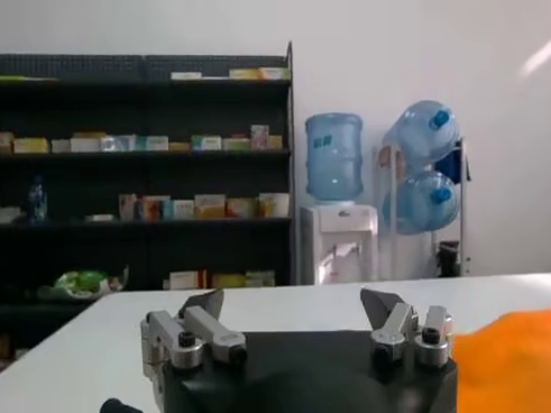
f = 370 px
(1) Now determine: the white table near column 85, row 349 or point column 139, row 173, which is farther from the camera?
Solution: I'd go with point column 139, row 173.
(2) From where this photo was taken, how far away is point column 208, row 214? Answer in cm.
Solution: It's about 179.8 cm away.
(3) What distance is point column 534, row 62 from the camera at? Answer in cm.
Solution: That's 201.1 cm.
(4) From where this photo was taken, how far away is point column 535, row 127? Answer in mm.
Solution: Depth: 2032 mm.
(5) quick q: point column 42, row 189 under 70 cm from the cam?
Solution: No
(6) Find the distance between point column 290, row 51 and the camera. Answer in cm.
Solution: Close to 168.2 cm.
